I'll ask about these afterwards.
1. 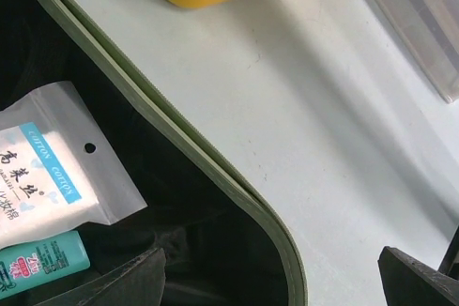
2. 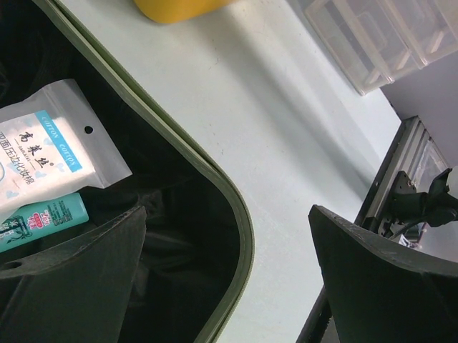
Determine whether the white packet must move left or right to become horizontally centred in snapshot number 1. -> right
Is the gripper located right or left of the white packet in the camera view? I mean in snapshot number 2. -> right
